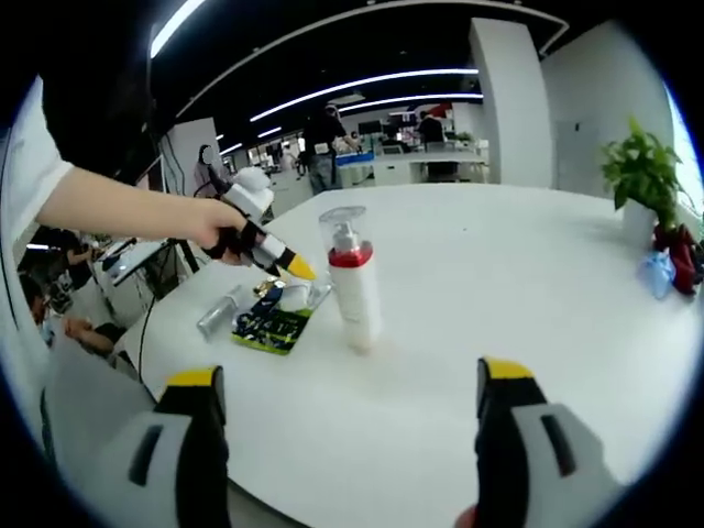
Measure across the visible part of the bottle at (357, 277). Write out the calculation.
True span: about 4.3 cm
Edge pixels: (332, 282), (375, 274)
Span in the image = sqrt((375 - 332)^2 + (282 - 274)^2) = 44 px
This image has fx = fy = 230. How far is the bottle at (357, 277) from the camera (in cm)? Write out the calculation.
Distance = focal length * true span / span in the image = 230 * 4.3 / 44 = 22.5 cm
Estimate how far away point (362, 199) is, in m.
0.91
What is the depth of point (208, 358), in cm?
28.4
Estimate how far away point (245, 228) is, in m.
0.30
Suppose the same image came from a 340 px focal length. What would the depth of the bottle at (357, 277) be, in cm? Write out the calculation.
Distance = focal length * true span / span in the image = 340 * 4.3 / 44 = 33.2 cm
